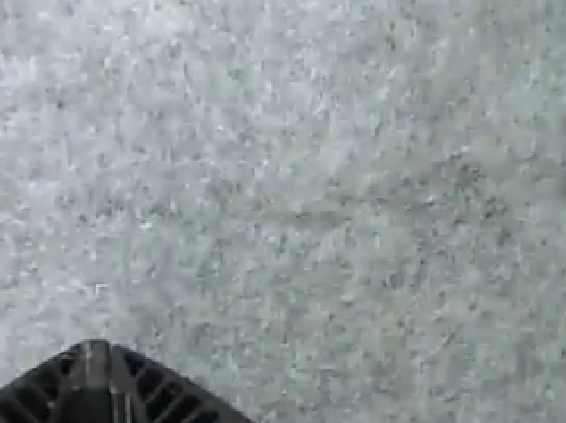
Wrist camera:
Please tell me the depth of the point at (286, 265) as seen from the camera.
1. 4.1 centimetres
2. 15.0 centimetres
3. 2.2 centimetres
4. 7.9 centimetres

2

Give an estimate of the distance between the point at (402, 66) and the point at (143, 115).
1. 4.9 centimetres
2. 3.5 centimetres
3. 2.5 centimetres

1

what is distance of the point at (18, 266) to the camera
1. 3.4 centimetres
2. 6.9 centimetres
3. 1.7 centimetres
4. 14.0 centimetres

4

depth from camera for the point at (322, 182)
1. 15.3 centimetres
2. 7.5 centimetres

1

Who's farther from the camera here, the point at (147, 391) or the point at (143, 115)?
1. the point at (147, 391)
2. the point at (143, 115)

2

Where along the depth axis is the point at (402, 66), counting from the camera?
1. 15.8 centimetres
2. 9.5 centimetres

1

